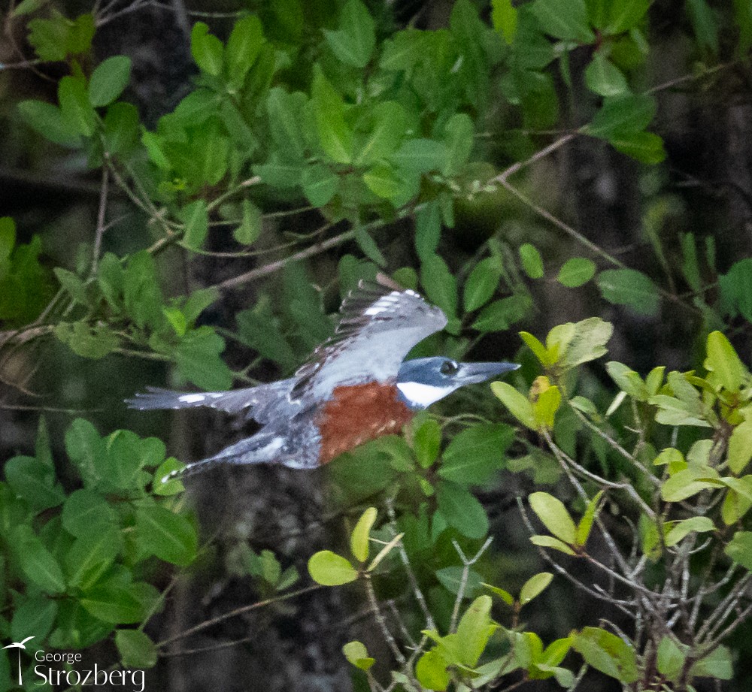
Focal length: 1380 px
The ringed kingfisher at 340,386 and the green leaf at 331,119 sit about 1 foot from each other.
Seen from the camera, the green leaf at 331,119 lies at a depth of 5 feet.
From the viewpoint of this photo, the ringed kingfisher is 5 feet away.
